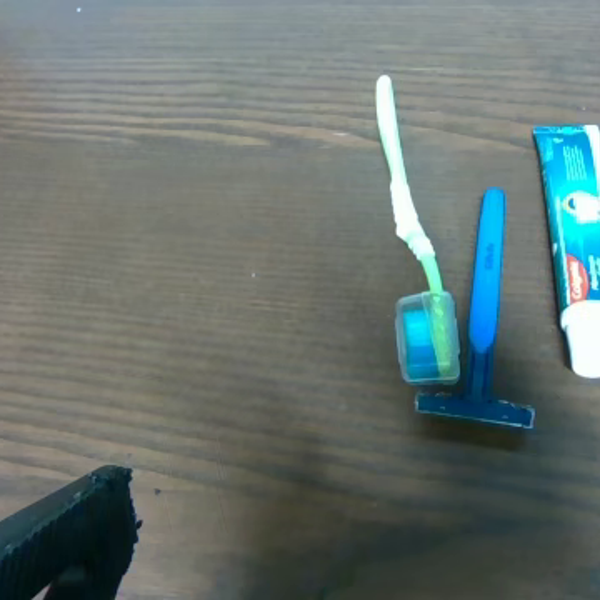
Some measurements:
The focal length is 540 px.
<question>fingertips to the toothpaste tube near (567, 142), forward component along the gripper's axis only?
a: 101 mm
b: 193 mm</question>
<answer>b</answer>
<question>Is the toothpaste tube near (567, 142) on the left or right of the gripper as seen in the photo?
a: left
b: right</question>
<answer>b</answer>
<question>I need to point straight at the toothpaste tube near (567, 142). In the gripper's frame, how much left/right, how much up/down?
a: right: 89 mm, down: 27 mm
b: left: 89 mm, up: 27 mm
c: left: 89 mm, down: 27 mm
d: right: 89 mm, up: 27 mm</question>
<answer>d</answer>
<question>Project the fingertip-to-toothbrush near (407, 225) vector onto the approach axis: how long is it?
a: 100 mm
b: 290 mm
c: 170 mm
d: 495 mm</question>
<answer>c</answer>
